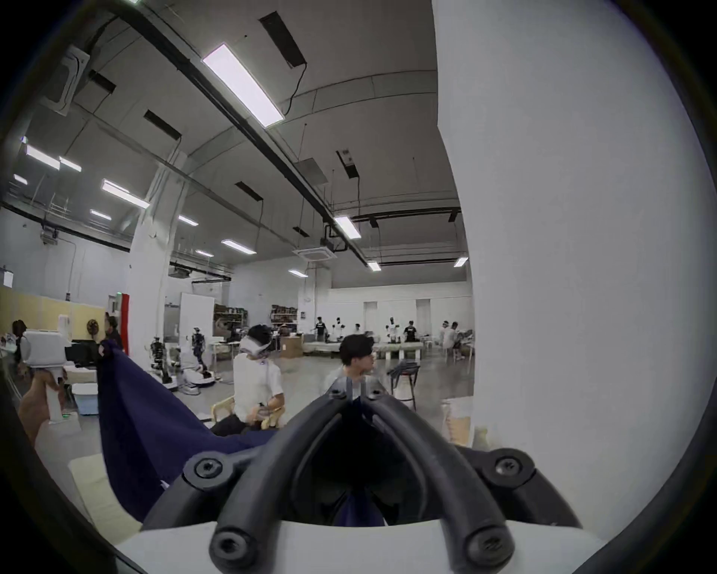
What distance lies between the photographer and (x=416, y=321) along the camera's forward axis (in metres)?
8.281

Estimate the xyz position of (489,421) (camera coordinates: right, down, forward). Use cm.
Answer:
(67.5, 68.9, 81.8)

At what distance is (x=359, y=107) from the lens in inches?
124.14

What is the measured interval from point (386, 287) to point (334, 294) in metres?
2.245

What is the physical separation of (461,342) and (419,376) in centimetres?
252.5

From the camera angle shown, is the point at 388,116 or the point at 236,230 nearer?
the point at 388,116

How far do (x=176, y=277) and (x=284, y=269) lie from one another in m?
5.435

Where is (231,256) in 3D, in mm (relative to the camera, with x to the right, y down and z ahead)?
(-6897, -1685, 10143)

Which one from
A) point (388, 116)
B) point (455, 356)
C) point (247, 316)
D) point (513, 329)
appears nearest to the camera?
point (513, 329)

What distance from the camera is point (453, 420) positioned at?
224.0 centimetres

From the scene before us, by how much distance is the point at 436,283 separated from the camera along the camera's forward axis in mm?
8411

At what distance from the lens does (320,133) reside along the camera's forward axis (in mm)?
3835

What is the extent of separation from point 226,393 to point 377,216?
4793 mm

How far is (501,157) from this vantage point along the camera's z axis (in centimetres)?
61.5

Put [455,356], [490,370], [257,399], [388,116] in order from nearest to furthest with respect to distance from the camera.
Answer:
[490,370] < [257,399] < [388,116] < [455,356]

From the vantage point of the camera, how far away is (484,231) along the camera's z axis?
964 mm

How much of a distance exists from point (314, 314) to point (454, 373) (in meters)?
6.271

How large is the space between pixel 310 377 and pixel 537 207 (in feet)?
17.990

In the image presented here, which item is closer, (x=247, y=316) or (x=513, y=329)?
(x=513, y=329)

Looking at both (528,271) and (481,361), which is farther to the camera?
(481,361)

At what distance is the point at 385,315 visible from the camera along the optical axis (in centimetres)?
860.7

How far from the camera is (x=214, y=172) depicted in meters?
4.471

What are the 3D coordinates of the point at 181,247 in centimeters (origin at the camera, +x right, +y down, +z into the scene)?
(-907.0, -203.4, 831.5)
